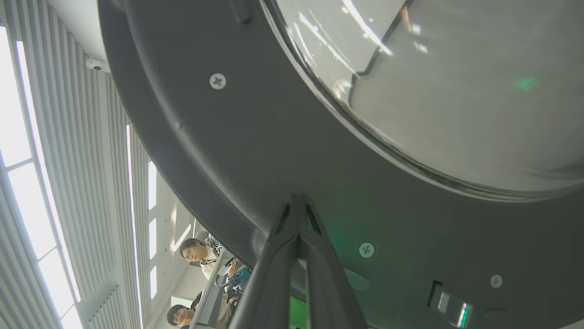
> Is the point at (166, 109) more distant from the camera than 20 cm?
Nope.
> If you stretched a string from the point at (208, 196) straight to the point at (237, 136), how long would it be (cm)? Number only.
3.3
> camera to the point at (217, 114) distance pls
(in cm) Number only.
11.1
